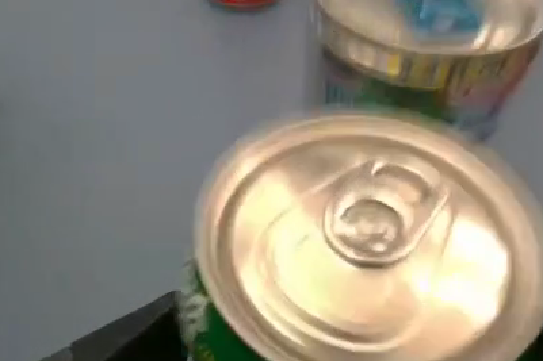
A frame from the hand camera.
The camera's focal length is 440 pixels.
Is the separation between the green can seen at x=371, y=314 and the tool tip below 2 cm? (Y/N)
N
